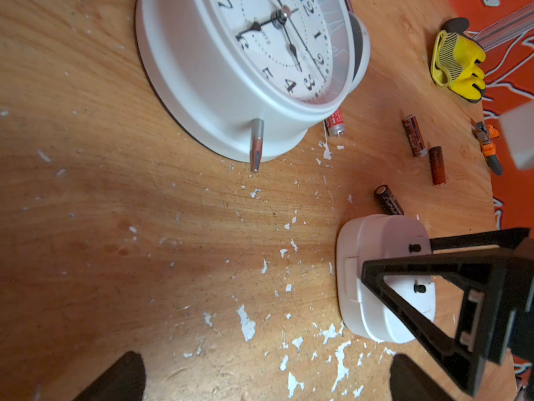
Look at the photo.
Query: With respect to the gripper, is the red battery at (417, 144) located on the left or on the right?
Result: Right
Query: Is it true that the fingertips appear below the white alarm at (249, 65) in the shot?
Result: Yes
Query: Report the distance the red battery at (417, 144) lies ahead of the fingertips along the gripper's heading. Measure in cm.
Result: Roughly 25.4 cm
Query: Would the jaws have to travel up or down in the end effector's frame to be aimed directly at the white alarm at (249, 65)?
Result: Up
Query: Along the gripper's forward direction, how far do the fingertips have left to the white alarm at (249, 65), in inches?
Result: Roughly 2.2 in
